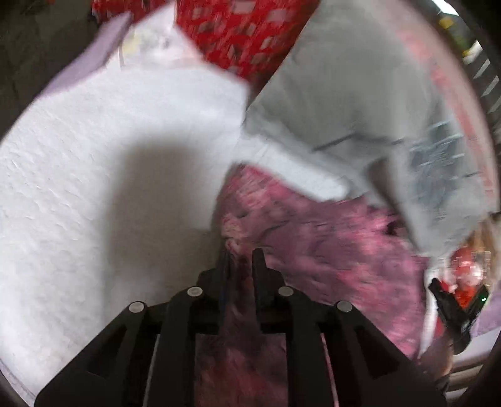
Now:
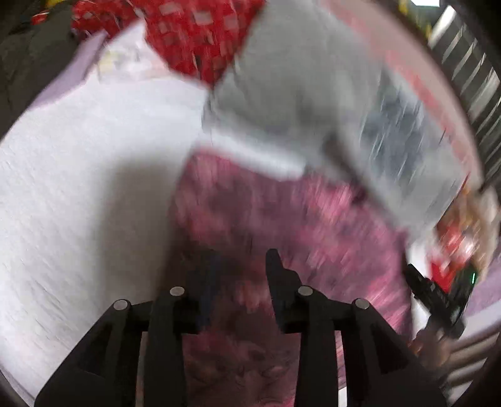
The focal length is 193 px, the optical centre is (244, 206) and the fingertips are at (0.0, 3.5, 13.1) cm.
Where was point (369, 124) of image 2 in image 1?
[417, 153]
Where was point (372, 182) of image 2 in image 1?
[409, 213]
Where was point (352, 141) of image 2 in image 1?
[399, 169]
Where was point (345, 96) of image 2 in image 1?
[401, 121]
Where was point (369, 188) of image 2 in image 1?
[405, 219]
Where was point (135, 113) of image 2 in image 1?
[161, 107]
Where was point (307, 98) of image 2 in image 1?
[363, 117]
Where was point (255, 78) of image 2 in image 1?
[311, 89]
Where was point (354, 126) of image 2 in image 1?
[403, 154]
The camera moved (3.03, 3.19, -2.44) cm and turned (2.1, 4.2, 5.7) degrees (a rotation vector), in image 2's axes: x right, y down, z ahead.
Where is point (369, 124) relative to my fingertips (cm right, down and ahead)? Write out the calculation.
In image 1: (417, 153)
Lens distortion: too large to triangulate
Depth ≈ 20.2 cm
Right of the camera ≈ 16.9 cm
Down from the camera ≈ -11.1 cm
From the fingertips = (right, down, depth) - fingertips = (16.9, -11.1, 20.2) - (0.0, 3.5, 13.1) = (16.9, -14.6, 7.1) cm
Between the fingers? no
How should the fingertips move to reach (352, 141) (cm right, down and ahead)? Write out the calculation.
In image 1: (399, 169)
Lens distortion: large, but it has little effect on this depth
Without the rotation = (399, 169) rotated by (-2.1, -4.2, -5.7) degrees = (372, 164)
Shift in y = 164 - 141 = 23 px
Pixels from centre = 164 - 206 = -42 px
Depth = (focal length * move down - pixels from centre * move ahead) / shift = (193 * 3.19 - (-42) * (-2.44)) / 23 = (615.67 - 102.48) / 23 = 513.19 / 23 = 22.3 cm
Right of the camera ≈ 14.9 cm
Down from the camera ≈ -9.0 cm
From the fingertips = (right, down, depth) - fingertips = (14.9, -9.0, 22.3) - (0.0, 3.5, 13.1) = (14.9, -12.5, 9.2) cm
Between the fingers? no
